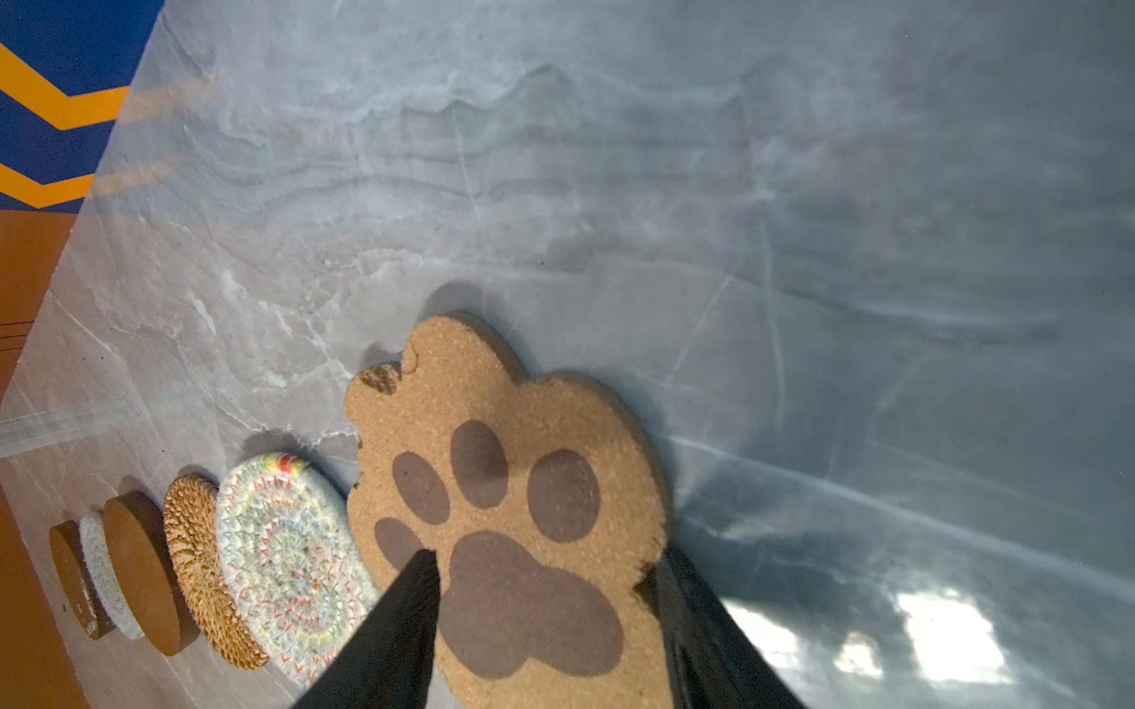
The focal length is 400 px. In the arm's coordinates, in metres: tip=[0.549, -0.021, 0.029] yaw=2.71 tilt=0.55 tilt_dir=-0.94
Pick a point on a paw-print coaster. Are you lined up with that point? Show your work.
Paw-print coaster: at (514, 476)
Spot straight below the gripper: (567, 544)
Offset right in the image ≈ -0.016 m
Offset up in the image ≈ 0.013 m
Image right, in the arm's axes = (cos(yaw), sin(yaw)) = (cos(2.71), sin(2.71)) = (-0.908, 0.418)
Image up, in the arm's axes = (-sin(yaw), cos(yaw)) = (-0.418, -0.908)
Move = offset right × image right + offset up × image up = -0.016 × (-0.908, 0.418) + 0.013 × (-0.418, -0.908) = (0.009, -0.018) m
Target = tip + move = (0.549, -0.021) + (0.009, -0.018) = (0.558, -0.039) m
Length of the move = √(0.009² + (-0.018)²) = 0.02012 m
Lined up (within 0.02 m)? 0.02012 ≥ 0.02, so no
